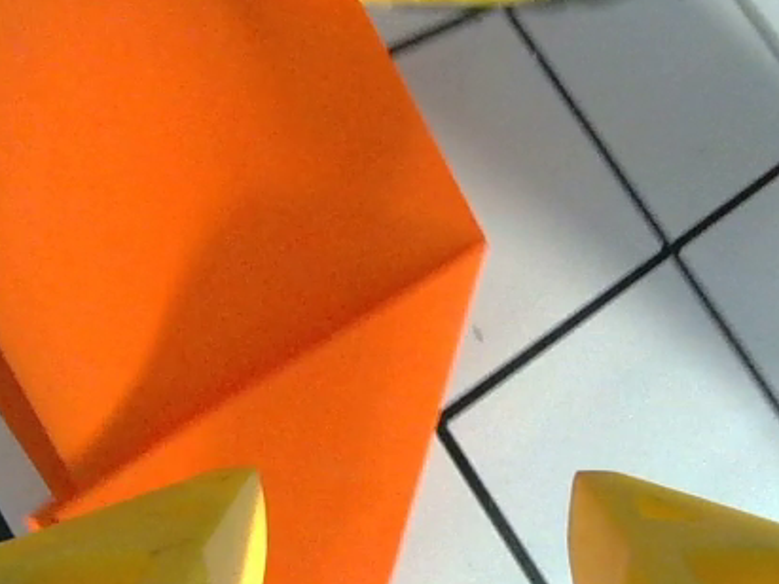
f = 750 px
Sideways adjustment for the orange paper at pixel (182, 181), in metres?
Around 0.046 m left.
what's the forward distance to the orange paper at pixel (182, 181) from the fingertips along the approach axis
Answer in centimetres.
Looks like 6.9 cm.
